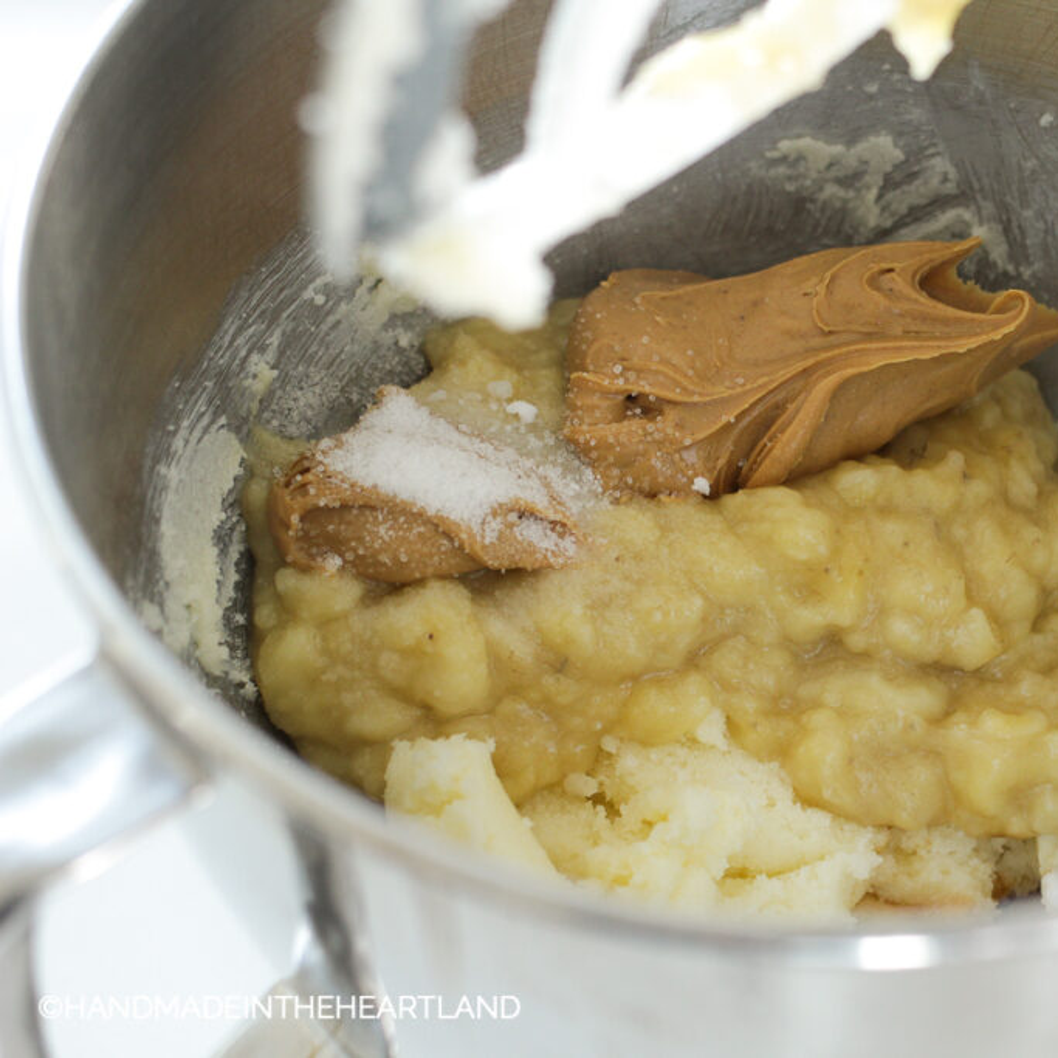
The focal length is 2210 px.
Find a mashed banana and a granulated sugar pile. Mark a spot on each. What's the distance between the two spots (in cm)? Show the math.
Mashed banana: at (769, 637), depth: about 34.5 cm
Granulated sugar pile: at (453, 473), depth: about 33.6 cm
Offset in the image plane: about 5.4 cm
Depth offset = 34.5 - 33.6 = 0.9 cm
Total distance = sqrt(offset in the image plane^2 + depth offset^2) = sqrt(5.4^2 + 0.9^2) = 5.5 cm
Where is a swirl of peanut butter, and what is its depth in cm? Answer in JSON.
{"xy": [784, 364], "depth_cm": 35.3}
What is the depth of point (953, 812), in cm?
34.0
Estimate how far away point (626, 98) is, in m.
0.332
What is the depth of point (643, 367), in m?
0.348
